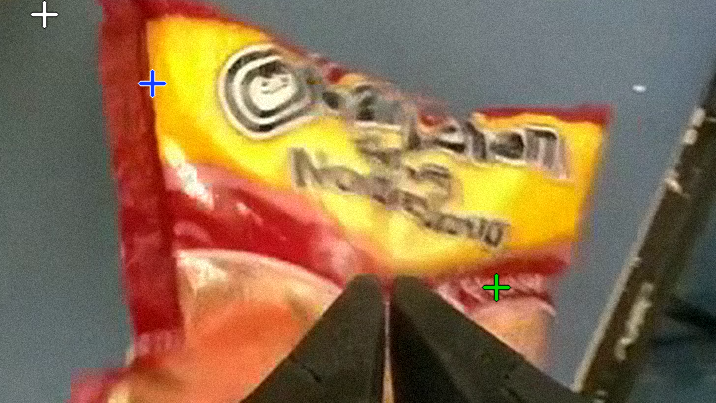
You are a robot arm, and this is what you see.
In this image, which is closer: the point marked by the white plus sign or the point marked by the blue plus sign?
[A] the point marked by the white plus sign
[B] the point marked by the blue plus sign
[B]
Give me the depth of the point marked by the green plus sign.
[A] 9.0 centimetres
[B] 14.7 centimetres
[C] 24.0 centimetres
[B]
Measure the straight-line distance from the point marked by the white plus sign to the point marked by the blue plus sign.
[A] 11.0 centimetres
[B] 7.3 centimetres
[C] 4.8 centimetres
[C]
